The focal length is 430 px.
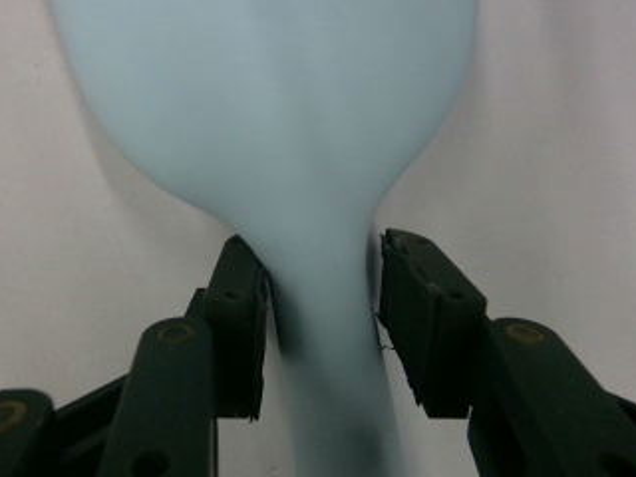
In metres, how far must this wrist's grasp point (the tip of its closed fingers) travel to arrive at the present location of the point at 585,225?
0.069

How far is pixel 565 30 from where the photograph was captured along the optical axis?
0.108 m

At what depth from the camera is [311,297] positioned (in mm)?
83

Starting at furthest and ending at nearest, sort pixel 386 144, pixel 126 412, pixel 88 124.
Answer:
pixel 88 124, pixel 386 144, pixel 126 412

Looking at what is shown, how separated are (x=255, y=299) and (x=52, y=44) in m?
0.082

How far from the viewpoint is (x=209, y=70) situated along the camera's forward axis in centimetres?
6.5

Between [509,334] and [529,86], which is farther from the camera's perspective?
[529,86]

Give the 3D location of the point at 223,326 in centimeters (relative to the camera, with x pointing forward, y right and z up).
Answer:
(6.9, -1.5, -1.4)

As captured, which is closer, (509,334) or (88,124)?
(509,334)

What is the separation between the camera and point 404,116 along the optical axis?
0.074m

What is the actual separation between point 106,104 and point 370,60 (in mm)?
43

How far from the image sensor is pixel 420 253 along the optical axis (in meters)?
0.084

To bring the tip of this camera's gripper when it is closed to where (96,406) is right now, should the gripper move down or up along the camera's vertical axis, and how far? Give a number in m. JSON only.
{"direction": "down", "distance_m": 0.018}

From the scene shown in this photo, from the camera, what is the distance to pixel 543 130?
0.365 ft

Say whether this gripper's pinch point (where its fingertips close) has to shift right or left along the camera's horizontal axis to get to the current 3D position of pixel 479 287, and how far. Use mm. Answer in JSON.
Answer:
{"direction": "right", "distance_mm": 41}

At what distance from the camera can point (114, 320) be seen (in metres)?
0.111

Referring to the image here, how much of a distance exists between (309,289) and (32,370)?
0.281 ft

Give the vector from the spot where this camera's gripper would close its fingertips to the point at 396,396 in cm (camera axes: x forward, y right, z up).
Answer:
(0.1, 1.9, -3.5)

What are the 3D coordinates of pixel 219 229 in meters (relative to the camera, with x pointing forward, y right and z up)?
(0.110, -0.025, 0.002)

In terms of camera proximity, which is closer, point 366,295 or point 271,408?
point 366,295

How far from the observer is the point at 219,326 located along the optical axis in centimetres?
6.9

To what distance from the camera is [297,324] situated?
3.33 inches

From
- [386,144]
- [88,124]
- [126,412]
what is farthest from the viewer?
[88,124]

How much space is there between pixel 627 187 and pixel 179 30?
4.49 inches

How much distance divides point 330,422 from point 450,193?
0.063 m

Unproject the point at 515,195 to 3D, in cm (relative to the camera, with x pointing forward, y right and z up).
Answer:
(11.4, 5.0, 1.1)

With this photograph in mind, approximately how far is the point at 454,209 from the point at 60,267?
103mm
